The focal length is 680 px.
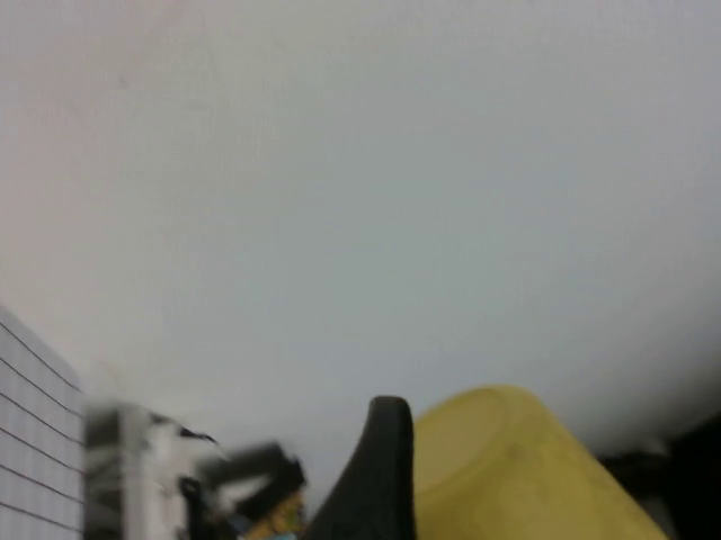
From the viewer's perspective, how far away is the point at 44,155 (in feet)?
2.167

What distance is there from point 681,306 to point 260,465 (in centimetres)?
108.8

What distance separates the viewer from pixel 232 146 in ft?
2.352

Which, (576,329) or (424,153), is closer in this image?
(424,153)

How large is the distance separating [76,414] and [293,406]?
496 mm

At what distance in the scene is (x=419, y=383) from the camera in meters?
1.441

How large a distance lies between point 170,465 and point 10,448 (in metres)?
0.634

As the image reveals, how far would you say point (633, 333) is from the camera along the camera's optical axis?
1468mm

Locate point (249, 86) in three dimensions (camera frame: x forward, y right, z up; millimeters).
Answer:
(658, -109, 184)

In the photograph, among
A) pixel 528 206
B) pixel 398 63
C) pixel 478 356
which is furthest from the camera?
pixel 478 356

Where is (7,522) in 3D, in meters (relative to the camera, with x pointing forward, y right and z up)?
(0.742, -0.384, -0.264)

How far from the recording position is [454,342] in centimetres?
130.2

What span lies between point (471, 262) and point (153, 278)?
46.8cm

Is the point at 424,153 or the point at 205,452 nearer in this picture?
the point at 424,153

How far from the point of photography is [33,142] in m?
0.642

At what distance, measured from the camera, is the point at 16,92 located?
0.593 metres

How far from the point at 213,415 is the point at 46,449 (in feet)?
1.619

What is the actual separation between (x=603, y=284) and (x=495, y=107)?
58.8 cm

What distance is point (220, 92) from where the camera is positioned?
65.6 cm

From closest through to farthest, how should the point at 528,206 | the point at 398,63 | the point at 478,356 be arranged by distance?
1. the point at 398,63
2. the point at 528,206
3. the point at 478,356

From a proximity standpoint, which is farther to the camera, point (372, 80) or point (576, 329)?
point (576, 329)

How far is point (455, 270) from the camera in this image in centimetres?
106.3

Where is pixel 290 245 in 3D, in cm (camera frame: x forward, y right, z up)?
(89.6, -9.7, 4.3)
